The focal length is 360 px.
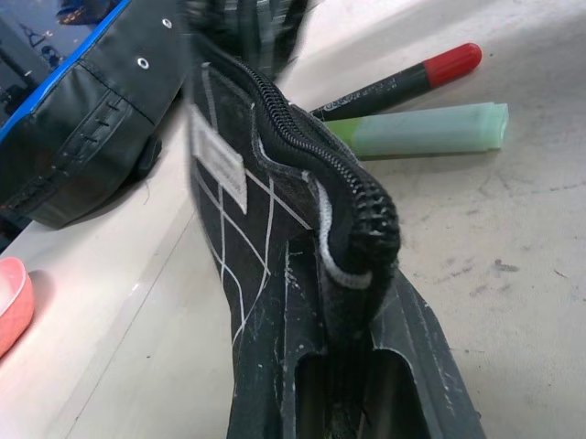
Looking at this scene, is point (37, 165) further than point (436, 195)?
Yes

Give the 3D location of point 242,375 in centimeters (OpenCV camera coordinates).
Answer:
(-0.8, 2.5, 5.8)

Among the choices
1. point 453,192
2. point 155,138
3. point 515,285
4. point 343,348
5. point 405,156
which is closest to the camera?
point 343,348

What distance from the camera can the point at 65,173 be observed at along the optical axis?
0.35m

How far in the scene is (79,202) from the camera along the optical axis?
0.39 metres

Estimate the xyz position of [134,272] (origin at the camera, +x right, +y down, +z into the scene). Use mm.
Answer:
(-122, 40, 276)

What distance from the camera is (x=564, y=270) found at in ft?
0.38

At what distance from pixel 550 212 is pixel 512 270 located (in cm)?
2.8

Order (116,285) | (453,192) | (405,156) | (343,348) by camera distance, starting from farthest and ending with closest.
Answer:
(116,285), (405,156), (453,192), (343,348)

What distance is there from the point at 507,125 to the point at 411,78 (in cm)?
7.7

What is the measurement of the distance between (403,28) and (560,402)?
0.992 ft

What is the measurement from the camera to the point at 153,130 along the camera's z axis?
39.6cm

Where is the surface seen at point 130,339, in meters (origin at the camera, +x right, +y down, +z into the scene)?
(-0.100, 0.074, 0.220)

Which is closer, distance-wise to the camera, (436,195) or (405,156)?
(436,195)

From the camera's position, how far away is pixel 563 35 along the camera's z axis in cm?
18.9

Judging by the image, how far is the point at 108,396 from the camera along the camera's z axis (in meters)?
0.20

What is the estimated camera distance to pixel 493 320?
0.382ft

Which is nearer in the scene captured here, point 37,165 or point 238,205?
point 238,205

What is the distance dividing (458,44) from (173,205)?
25.6 cm

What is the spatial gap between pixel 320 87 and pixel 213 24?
20.2 centimetres

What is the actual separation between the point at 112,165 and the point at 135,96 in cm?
8.5

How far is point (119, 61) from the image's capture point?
0.38 metres

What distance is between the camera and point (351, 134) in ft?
0.70
